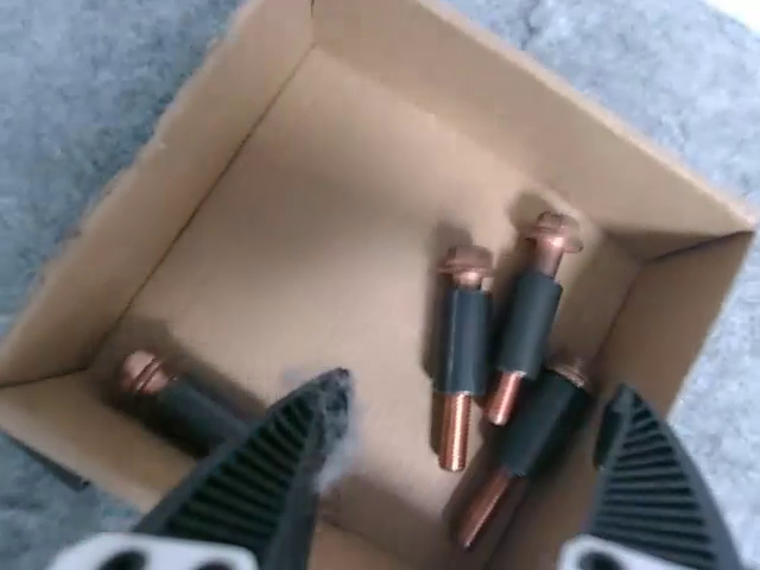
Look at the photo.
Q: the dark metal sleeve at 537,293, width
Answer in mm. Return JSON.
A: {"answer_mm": 15}
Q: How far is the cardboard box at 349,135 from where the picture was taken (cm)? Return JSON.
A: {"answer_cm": 20}
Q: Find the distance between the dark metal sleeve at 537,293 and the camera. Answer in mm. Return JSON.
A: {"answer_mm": 187}
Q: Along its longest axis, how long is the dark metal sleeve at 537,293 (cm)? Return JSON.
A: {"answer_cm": 4}
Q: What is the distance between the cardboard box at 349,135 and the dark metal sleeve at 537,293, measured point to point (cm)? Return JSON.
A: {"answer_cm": 9}
